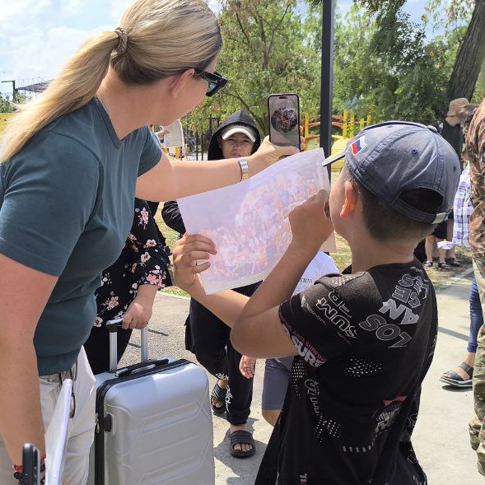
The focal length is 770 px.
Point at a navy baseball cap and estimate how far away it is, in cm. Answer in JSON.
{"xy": [403, 166], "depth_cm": 157.1}
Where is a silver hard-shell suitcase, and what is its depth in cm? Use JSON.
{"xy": [149, 460], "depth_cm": 226.7}
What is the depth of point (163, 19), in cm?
163.8
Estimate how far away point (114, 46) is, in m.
1.646
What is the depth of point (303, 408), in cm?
164.3
